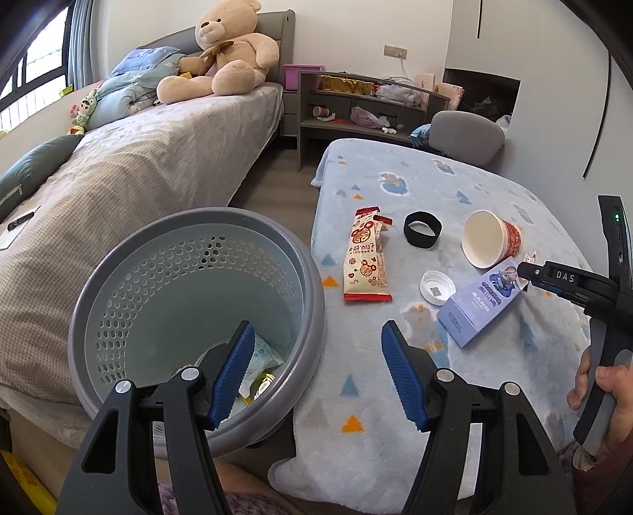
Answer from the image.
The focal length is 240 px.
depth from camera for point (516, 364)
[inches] 6.9
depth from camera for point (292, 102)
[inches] 50.7
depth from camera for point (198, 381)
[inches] 2.7
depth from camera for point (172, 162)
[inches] 19.5
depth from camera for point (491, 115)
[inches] 39.6
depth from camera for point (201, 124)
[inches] 22.9
